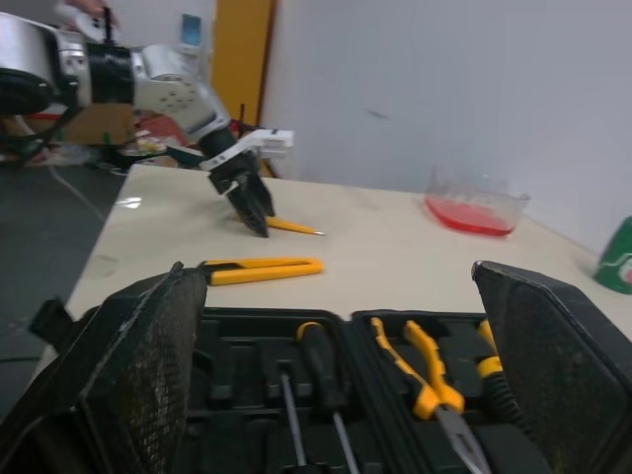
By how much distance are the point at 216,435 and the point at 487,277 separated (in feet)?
0.601

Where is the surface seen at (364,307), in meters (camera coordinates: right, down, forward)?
(0.049, 0.070, 0.393)

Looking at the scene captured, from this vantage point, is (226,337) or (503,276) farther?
(226,337)

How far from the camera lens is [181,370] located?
0.078 meters

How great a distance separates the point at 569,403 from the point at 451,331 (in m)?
0.287

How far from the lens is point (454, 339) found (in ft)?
1.071

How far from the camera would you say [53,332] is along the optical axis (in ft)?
0.763

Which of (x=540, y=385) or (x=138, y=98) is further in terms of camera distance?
(x=138, y=98)

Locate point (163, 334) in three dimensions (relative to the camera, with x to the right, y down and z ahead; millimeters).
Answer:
(-28, 17, 70)

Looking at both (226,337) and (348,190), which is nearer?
(226,337)

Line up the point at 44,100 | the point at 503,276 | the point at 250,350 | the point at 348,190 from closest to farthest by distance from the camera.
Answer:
1. the point at 503,276
2. the point at 250,350
3. the point at 44,100
4. the point at 348,190

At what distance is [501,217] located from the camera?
0.687m

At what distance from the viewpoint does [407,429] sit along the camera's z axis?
0.231 m

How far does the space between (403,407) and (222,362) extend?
0.397 feet

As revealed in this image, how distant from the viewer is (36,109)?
36.6 centimetres

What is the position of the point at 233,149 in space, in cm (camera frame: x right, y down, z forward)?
(-10.0, -10.6, 46.6)

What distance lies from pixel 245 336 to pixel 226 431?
0.091m

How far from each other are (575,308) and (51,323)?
268 millimetres

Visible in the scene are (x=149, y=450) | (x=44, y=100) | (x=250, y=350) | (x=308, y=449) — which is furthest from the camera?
(x=44, y=100)

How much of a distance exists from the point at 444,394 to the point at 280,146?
33.7 cm

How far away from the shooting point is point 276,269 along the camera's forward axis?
41.3 centimetres

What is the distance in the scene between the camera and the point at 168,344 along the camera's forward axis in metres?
0.073

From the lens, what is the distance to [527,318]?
7.6cm
